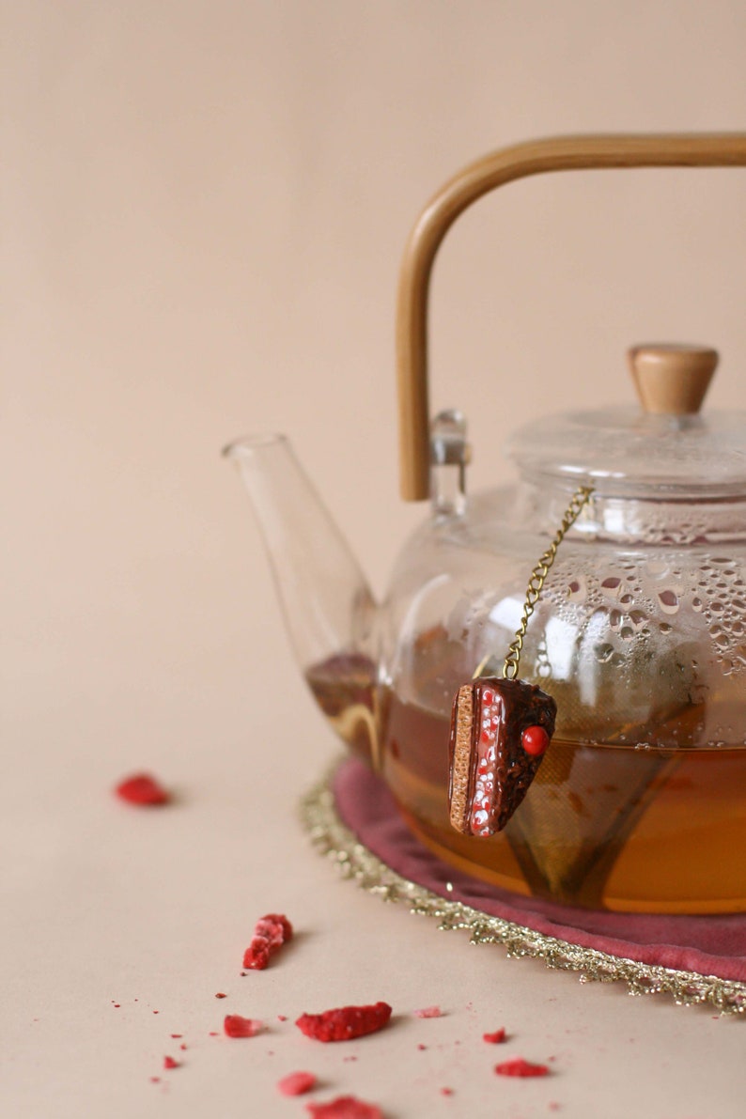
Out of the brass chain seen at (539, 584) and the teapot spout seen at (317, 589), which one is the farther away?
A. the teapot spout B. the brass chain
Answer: A.
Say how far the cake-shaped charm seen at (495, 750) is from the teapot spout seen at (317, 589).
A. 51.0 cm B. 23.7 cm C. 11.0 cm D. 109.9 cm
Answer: C.
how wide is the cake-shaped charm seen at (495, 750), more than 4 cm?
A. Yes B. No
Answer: B.
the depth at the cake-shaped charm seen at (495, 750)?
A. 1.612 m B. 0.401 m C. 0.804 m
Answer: B.
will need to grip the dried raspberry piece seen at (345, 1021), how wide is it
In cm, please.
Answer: 0.7 cm
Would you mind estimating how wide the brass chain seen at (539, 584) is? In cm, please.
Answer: 0.3 cm
